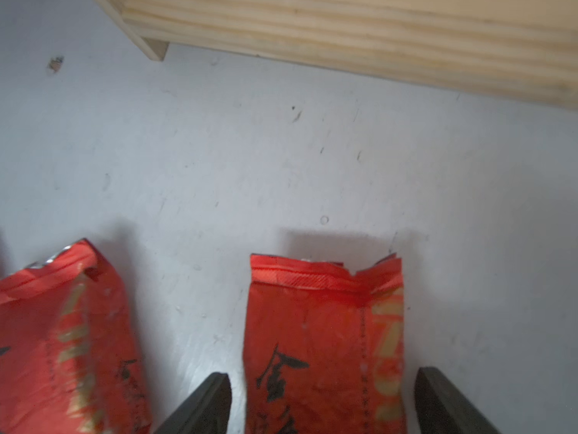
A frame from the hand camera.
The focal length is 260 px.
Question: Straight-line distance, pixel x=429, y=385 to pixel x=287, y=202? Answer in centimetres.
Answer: 8.1

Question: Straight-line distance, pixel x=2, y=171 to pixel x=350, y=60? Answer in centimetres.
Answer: 19.1

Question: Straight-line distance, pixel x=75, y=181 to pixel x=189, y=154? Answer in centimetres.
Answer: 6.4

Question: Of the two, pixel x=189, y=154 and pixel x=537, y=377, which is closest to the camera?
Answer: pixel x=537, y=377

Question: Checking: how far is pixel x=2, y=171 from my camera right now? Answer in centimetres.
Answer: 15.2

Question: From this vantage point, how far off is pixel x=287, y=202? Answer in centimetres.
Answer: 11.6

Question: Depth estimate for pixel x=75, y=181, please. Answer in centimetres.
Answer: 14.1

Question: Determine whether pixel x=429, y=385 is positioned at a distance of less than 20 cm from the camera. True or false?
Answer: True.

